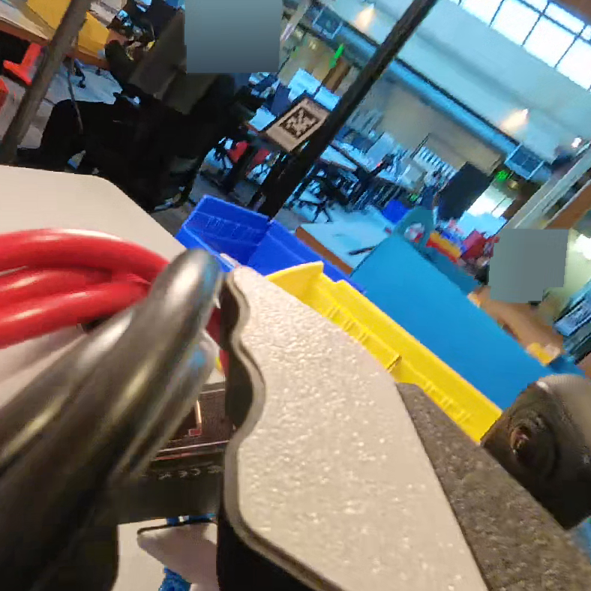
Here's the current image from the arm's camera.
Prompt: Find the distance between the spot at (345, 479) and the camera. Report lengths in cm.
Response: 8.0 cm.

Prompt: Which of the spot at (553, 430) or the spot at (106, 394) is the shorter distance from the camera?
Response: The spot at (106, 394).

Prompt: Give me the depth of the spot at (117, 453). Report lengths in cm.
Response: 6.0 cm.

